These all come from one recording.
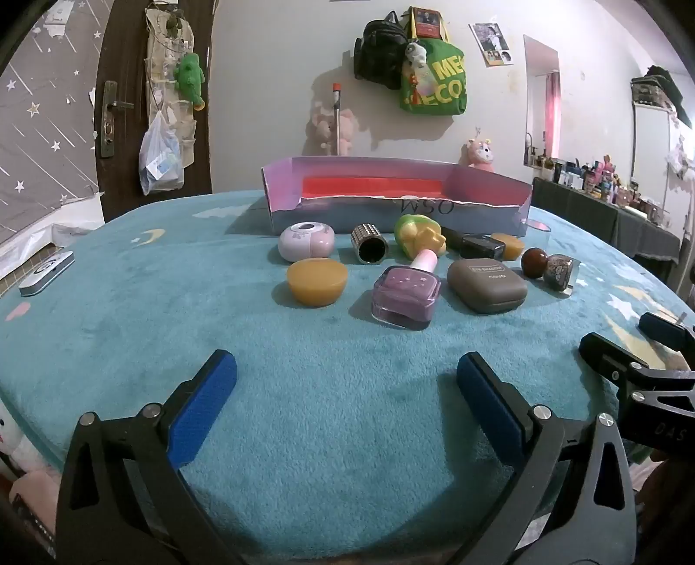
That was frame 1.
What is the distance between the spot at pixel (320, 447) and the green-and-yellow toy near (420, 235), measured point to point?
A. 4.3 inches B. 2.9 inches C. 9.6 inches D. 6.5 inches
D
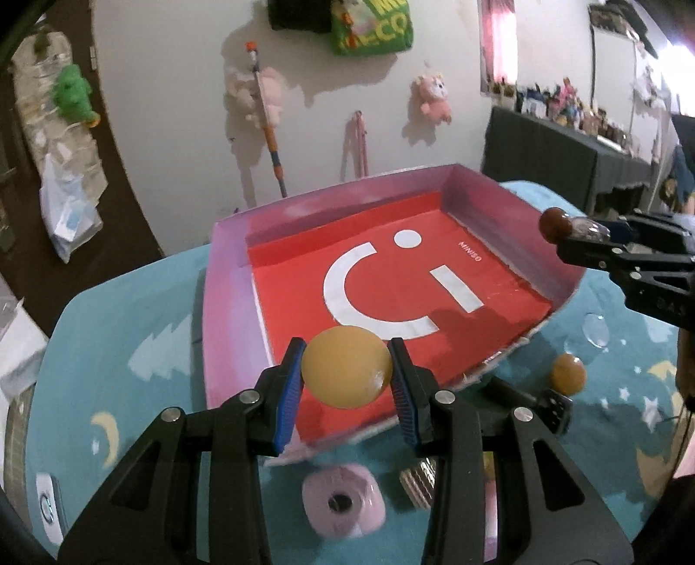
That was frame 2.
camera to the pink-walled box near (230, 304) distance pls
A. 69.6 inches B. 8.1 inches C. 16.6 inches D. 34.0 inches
B
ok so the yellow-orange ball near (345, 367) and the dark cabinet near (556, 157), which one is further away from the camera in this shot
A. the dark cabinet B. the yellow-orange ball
A
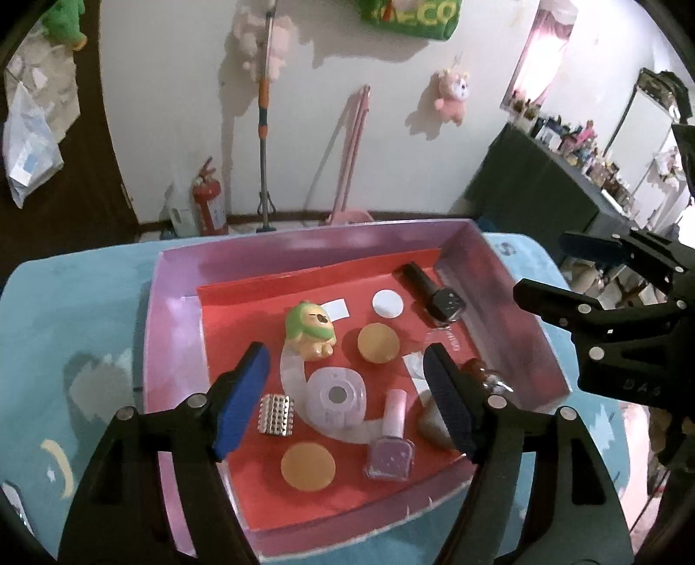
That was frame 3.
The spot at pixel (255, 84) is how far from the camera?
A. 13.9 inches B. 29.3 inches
B
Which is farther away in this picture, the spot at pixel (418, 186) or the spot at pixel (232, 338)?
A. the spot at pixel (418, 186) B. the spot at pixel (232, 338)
A
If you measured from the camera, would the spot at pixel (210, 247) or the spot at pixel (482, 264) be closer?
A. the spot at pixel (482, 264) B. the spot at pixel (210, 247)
B
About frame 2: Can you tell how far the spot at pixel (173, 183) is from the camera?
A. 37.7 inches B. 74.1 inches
A
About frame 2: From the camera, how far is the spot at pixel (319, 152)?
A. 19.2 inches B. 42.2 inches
B
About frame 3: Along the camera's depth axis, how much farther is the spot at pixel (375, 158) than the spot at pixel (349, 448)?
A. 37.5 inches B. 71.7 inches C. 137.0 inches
A
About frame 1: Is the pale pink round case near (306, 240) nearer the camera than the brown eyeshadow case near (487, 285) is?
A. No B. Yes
A
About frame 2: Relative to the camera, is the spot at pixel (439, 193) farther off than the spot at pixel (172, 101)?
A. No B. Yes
A
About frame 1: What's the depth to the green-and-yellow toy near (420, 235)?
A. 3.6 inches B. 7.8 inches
B
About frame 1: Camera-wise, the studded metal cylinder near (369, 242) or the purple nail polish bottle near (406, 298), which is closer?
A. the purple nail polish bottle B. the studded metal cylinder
A
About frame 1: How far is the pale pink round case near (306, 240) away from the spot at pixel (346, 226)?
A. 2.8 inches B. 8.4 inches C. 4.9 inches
A
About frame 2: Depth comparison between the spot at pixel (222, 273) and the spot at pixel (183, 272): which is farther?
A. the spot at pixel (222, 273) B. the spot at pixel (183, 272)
B
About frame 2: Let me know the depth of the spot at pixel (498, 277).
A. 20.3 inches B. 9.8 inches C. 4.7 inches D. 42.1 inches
B
